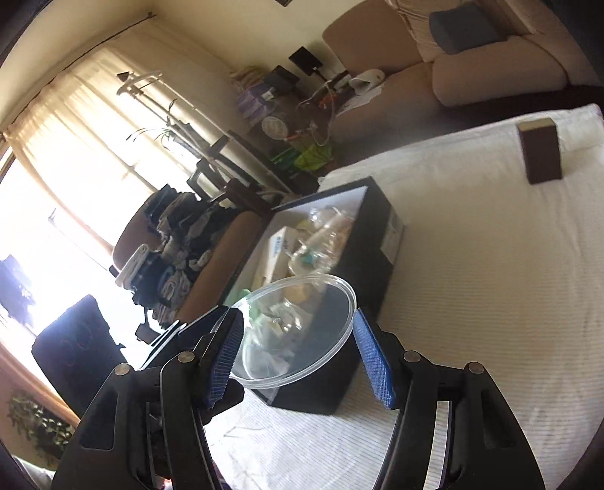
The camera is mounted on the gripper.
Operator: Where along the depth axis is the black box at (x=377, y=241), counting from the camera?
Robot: About 12.4 inches.
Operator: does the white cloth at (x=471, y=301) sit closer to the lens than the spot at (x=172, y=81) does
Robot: Yep.
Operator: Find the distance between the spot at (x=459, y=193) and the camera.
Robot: About 12.5 inches.
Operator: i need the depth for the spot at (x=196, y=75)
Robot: About 55.1 inches.
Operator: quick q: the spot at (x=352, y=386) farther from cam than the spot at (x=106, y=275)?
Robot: Nope.
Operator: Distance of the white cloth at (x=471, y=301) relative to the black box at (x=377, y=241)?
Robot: About 6.2 inches.
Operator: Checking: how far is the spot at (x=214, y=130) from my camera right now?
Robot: About 54.0 inches.
